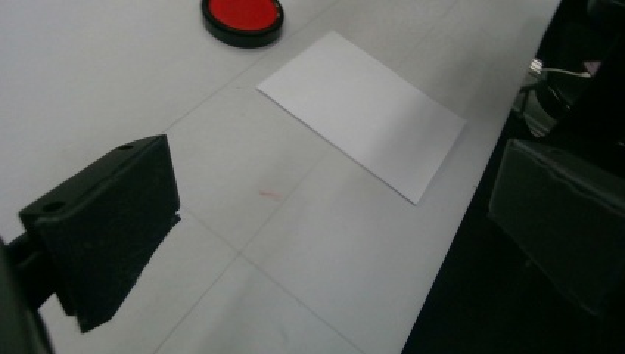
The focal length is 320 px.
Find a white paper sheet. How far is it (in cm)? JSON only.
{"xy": [350, 99], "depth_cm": 26.2}
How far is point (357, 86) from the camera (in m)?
0.271
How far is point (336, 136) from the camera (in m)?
0.242
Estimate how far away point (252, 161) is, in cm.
21.7
